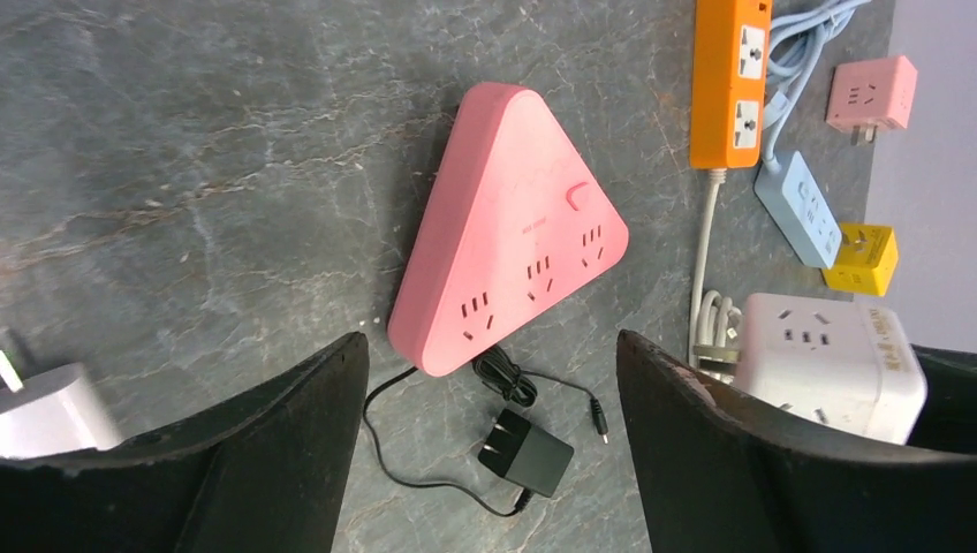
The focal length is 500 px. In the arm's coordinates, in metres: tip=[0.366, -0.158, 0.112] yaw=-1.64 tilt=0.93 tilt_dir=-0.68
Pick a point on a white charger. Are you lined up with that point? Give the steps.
White charger: at (828, 365)
Where the gripper would land if lowered vertically: (353, 289)
Offset right in the image ≈ 0.121 m
Offset up in the image ≈ -0.021 m
Image right, in the arm's axes = (cos(yaw), sin(yaw)) = (cos(-1.64), sin(-1.64)) = (-0.069, -0.998)
Image up, in the arm's axes = (-sin(yaw), cos(yaw)) = (0.998, -0.069)
Move = offset right × image right + offset up × image up = 0.121 × (-0.069, -0.998) + (-0.021) × (0.998, -0.069) = (-0.029, -0.119) m
New position = tip + move = (0.366, -0.158) + (-0.029, -0.119) = (0.337, -0.277) m
Length of the move = √((-0.029)² + (-0.119)²) = 0.122 m
Lined up (within 0.02 m)? 0.122 ≥ 0.02, so no
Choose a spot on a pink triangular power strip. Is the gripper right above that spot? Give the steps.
Pink triangular power strip: at (523, 230)
Where the gripper would land if lowered vertically: (353, 289)
Offset right in the image ≈ 0.068 m
Offset up in the image ≈ 0.026 m
Image right, in the arm's axes = (cos(yaw), sin(yaw)) = (cos(-1.64), sin(-1.64)) = (-0.069, -0.998)
Image up, in the arm's axes = (-sin(yaw), cos(yaw)) = (0.998, -0.069)
Move = offset right × image right + offset up × image up = 0.068 × (-0.069, -0.998) + 0.026 × (0.998, -0.069) = (0.021, -0.070) m
New position = tip + move = (0.366, -0.158) + (0.021, -0.070) = (0.387, -0.228) m
Length of the move = √(0.021² + (-0.070)²) = 0.073 m
Lined up (within 0.02 m)? 0.073 ≥ 0.02, so no
